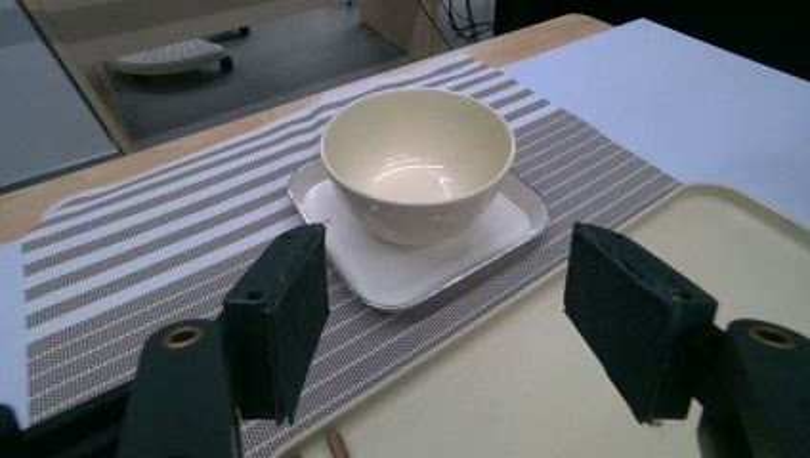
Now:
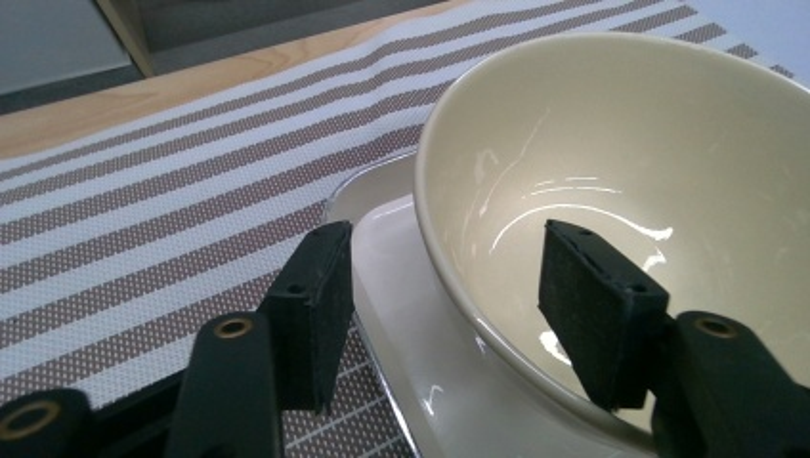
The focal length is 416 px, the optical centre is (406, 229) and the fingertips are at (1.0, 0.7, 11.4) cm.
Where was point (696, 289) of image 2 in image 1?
[459, 185]
